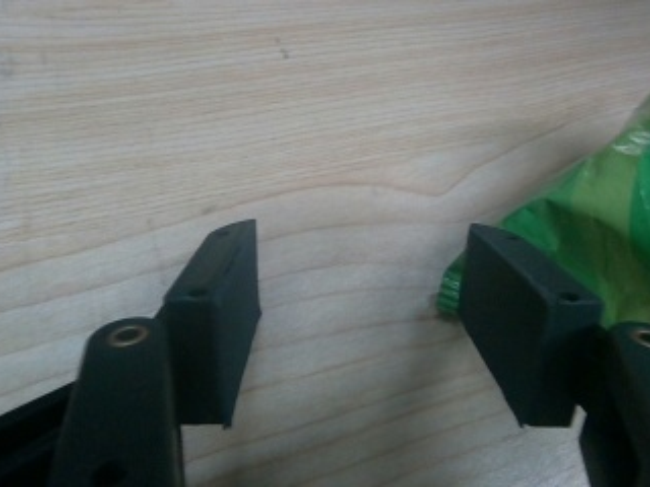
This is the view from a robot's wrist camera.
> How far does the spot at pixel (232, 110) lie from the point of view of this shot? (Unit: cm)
13.9 cm
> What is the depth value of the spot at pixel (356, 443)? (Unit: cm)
9.5 cm
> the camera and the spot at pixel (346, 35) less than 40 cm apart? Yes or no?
yes
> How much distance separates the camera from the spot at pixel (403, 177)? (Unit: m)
0.132 m
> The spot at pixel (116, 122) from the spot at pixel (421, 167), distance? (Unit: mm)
93 mm
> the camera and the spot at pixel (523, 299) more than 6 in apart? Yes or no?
no
